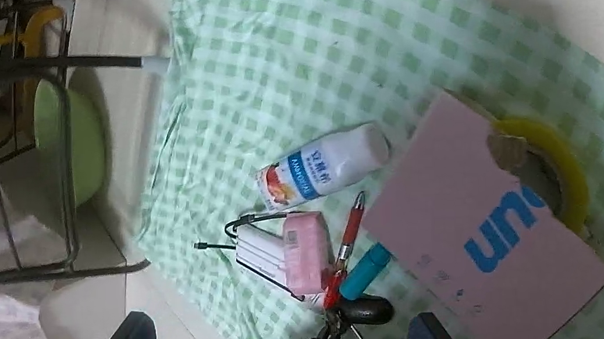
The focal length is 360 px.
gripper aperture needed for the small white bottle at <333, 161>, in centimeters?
4.5 cm.
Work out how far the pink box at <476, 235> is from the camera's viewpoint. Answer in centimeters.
18.1 cm.
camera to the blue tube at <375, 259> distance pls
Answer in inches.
12.5 in.
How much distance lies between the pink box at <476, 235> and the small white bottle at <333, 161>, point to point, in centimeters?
13.7 cm.
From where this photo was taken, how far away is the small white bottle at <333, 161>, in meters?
0.286 m.
